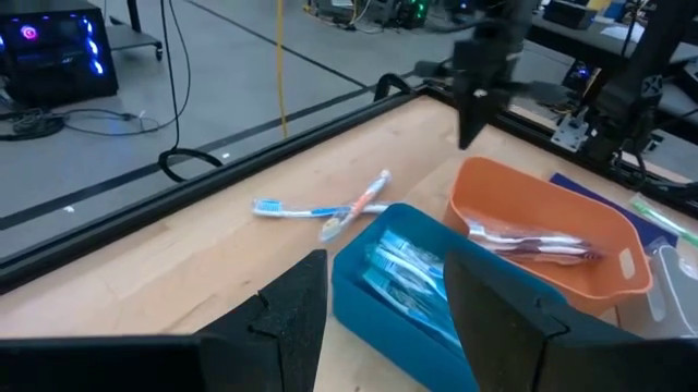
Is the orange toothbrush at (362, 204) less than 50 centimetres from the gripper's fingertips? Yes or no?
Yes
Could you estimate how far the blue toothbrush at (286, 210) is from the camera?
41.8 centimetres
The gripper must shift which way to line up with the blue toothbrush at (286, 210), left or right?
Left
